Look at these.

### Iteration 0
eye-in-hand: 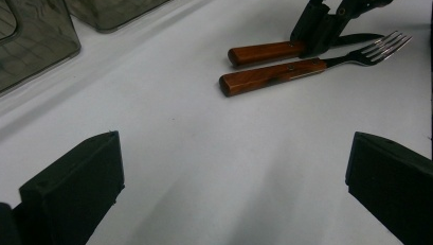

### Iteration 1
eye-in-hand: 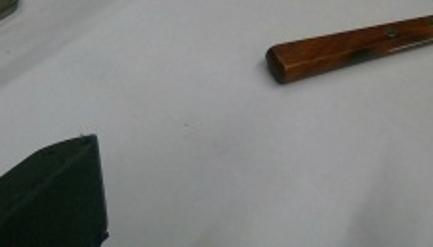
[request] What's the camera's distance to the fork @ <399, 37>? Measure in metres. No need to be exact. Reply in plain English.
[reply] The fork @ <399, 37> sits about 0.19 m away.
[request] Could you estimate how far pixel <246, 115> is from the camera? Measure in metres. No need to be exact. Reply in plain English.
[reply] Roughly 0.16 m.
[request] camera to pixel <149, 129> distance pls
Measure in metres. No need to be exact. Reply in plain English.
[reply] It's roughly 0.16 m from the lens.
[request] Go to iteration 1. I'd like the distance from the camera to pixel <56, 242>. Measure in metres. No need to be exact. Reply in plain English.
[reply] 0.08 m, roughly.
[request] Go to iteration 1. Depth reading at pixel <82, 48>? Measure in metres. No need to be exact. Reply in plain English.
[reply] I'd estimate 0.18 m.
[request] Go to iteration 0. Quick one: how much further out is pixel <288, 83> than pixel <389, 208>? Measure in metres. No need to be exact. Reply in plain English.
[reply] Approximately 0.13 m.
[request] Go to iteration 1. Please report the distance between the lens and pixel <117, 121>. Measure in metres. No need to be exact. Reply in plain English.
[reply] Around 0.16 m.
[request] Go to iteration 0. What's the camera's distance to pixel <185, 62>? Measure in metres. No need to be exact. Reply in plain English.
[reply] I'd estimate 0.19 m.
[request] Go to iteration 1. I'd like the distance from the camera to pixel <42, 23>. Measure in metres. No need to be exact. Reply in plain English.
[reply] About 0.19 m.
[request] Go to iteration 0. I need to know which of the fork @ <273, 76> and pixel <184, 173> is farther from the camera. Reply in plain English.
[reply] The fork @ <273, 76> is farther.
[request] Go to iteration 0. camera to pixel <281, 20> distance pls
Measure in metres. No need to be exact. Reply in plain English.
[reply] 0.26 m, roughly.
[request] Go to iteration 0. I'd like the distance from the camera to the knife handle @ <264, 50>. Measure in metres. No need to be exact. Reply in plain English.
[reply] It's roughly 0.20 m from the lens.
